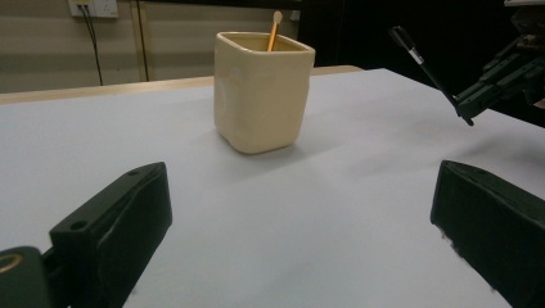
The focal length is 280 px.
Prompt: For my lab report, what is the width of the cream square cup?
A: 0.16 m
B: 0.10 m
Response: B: 0.10 m

